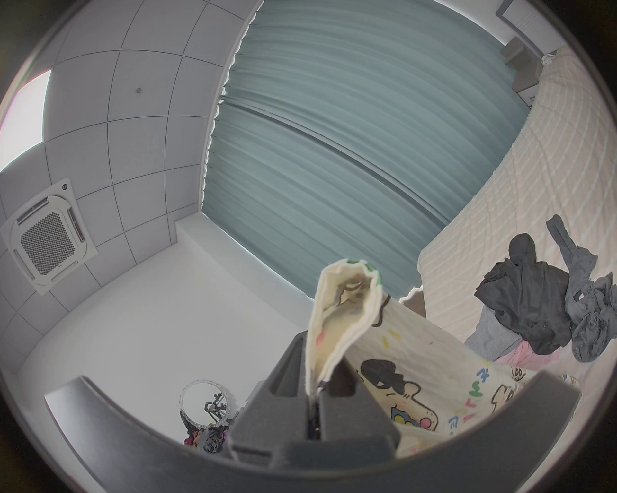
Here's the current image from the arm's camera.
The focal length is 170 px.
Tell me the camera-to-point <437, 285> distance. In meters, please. 0.73
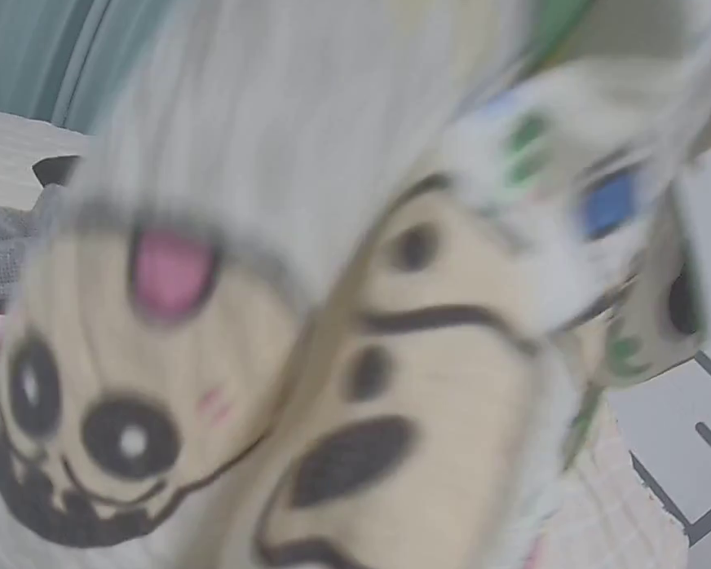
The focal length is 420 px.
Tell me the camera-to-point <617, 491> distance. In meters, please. 0.86
